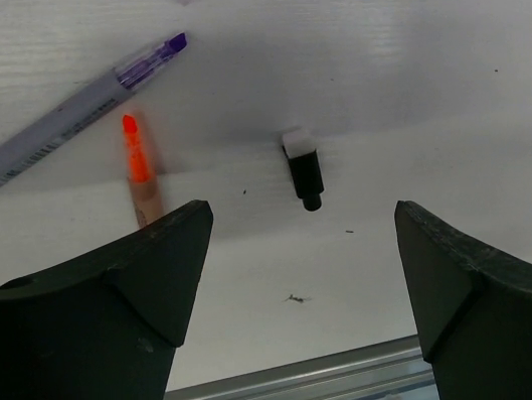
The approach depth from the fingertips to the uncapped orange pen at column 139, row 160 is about 0.6 inches.
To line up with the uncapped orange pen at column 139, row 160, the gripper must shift left.
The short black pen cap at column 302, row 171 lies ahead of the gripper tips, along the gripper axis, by 0.9 inches.
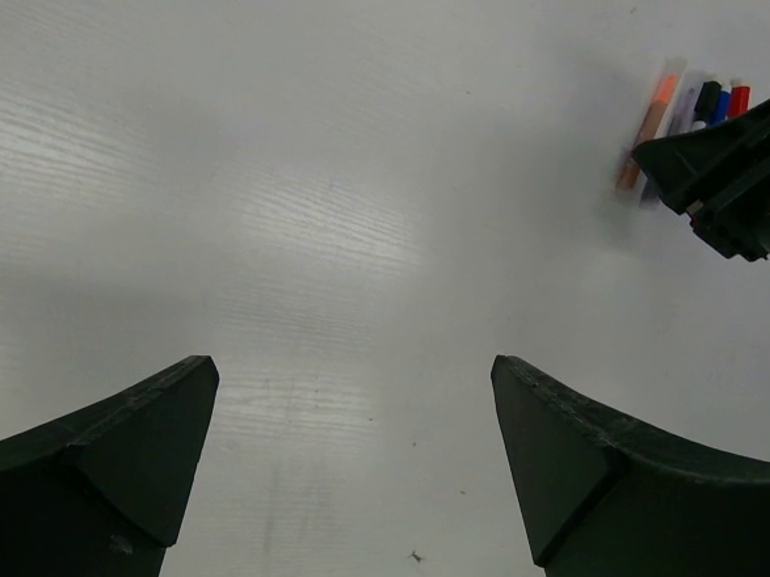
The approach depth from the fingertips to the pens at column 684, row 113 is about 12.4 inches.
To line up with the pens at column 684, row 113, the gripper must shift right.
